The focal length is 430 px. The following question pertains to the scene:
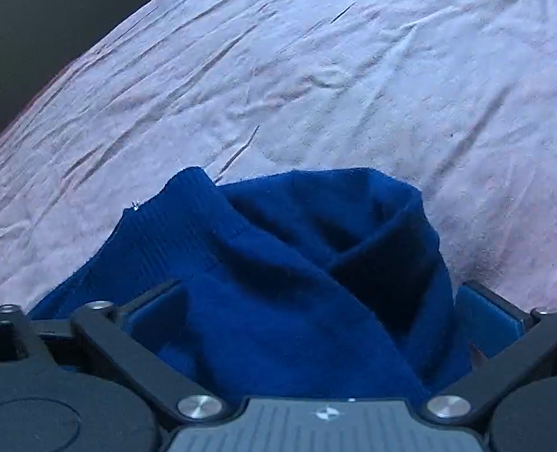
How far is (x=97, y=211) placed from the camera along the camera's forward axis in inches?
10.61

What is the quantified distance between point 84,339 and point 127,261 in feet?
0.399

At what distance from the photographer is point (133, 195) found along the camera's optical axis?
0.843 ft

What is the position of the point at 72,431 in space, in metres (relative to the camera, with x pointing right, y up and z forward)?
(-0.033, -0.033, 0.057)

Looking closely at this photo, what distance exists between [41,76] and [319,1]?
1.268 m

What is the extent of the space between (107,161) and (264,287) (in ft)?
0.640

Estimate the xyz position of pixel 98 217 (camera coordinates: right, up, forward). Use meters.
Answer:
(-0.120, 0.004, 0.265)

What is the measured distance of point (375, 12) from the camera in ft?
0.750

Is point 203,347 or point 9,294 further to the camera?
point 9,294

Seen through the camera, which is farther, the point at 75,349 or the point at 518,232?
the point at 518,232

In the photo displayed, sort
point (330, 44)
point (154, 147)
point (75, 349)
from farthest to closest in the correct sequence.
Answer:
point (154, 147) → point (330, 44) → point (75, 349)

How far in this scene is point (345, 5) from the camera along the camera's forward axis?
246mm

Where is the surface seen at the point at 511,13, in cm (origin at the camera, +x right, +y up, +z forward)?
(12.2, 11.1, 18.0)

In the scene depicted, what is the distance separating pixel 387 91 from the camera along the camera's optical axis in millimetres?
197

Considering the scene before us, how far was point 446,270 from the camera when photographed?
0.438ft

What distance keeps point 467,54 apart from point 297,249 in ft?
0.423

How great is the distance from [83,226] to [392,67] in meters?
0.220

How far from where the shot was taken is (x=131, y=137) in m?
0.289

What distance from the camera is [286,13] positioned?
271mm

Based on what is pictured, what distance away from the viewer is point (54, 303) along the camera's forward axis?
235 mm

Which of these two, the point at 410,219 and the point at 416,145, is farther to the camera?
the point at 416,145

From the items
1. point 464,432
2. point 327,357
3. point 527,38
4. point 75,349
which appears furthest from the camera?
point 527,38

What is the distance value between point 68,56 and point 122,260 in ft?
4.114
